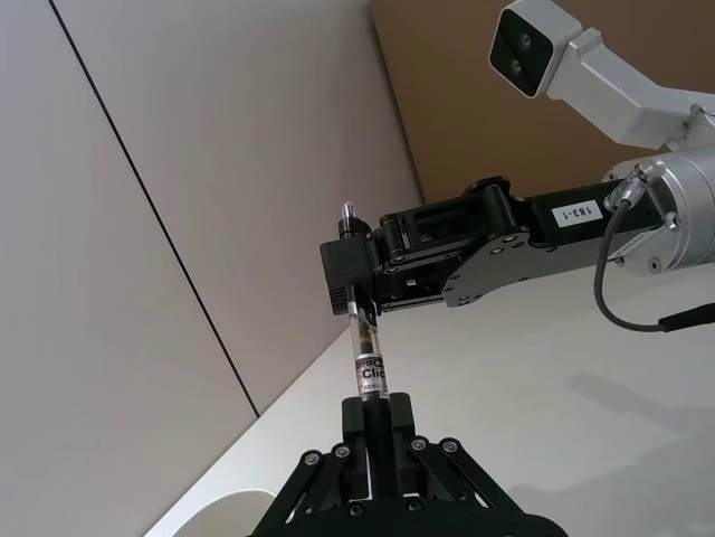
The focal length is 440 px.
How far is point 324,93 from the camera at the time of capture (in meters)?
0.755

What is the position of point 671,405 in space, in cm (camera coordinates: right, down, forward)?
(27.5, 11.7, 37.9)

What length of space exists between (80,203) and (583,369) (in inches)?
21.46

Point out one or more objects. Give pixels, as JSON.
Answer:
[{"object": "pen", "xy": [364, 360]}]

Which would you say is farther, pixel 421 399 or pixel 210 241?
pixel 210 241

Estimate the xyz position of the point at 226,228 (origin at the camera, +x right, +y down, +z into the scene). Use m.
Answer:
(-0.173, -0.056, 0.585)

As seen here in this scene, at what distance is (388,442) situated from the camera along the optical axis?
151mm

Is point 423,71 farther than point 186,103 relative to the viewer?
Yes

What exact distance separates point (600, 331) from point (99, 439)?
1.827 ft

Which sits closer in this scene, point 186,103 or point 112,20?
point 112,20

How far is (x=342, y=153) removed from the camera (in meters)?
0.786

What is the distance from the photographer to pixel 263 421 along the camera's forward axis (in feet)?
1.825

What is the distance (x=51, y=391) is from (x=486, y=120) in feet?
2.484

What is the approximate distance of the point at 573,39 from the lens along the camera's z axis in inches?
9.48

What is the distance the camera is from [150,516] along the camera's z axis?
0.481 metres

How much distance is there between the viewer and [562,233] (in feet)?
0.616

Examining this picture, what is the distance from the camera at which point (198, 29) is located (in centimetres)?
56.6

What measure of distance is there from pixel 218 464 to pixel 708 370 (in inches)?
20.19
